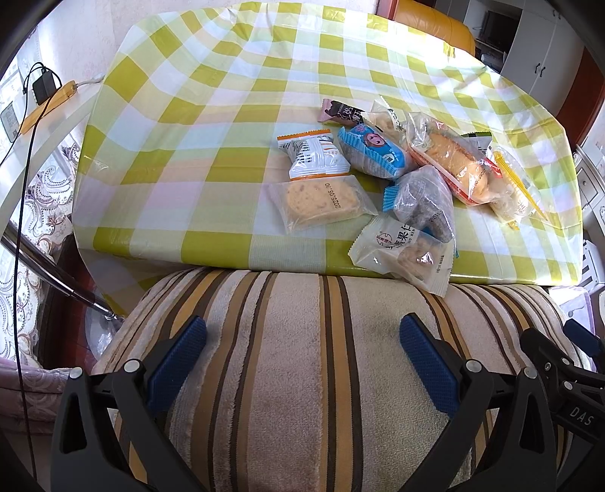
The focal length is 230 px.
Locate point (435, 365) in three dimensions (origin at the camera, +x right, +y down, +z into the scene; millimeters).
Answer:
(51, 44, 72)

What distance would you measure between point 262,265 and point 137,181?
17.4 cm

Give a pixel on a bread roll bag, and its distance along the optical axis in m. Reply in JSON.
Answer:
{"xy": [454, 159], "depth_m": 0.177}

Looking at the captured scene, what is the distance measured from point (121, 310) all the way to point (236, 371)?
292mm

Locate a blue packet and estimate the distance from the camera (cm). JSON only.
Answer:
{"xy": [374, 151], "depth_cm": 18.1}

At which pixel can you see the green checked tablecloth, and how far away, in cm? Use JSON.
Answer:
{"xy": [212, 159], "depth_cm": 21.9}

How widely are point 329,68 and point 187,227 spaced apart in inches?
17.34

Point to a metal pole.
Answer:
(57, 280)

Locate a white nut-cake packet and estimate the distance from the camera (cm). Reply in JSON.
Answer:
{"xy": [407, 252], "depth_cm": 16.2}

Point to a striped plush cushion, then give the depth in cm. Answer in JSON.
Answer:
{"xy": [295, 363], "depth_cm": 9.5}

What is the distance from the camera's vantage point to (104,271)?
193 millimetres

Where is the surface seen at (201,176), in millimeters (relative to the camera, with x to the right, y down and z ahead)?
(-100, -74, 206)

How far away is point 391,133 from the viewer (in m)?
0.236

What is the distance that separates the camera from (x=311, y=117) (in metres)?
0.273

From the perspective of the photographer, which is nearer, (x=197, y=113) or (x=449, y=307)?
(x=449, y=307)

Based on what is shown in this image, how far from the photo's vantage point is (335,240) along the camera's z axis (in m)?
0.182

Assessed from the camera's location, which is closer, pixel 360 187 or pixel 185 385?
pixel 185 385

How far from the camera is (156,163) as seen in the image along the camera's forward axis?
0.212 metres

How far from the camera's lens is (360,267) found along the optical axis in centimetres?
17.1

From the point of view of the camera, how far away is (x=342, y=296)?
0.132m

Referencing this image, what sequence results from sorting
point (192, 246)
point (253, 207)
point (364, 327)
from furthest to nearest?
1. point (253, 207)
2. point (192, 246)
3. point (364, 327)

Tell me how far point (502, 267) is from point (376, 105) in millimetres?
237

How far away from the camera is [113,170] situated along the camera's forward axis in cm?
19.6
